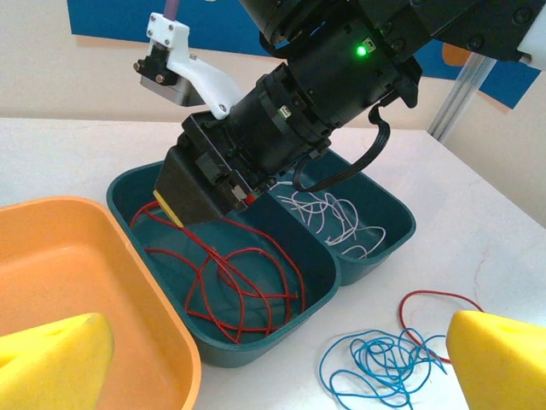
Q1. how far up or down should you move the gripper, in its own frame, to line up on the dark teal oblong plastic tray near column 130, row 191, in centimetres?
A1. 7.8 centimeters down.

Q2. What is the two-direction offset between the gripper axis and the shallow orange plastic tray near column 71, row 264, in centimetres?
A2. 20.7 centimeters left; 12.7 centimeters down.

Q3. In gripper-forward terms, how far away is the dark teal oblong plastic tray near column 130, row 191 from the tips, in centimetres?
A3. 27.4 centimeters.

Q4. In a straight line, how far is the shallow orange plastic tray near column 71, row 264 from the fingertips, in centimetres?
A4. 31.8 centimeters.

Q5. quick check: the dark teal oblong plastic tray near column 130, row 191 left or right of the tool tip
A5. Left.

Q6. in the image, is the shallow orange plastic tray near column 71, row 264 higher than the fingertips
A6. Yes.

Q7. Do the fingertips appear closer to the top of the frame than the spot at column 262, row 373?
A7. Yes.

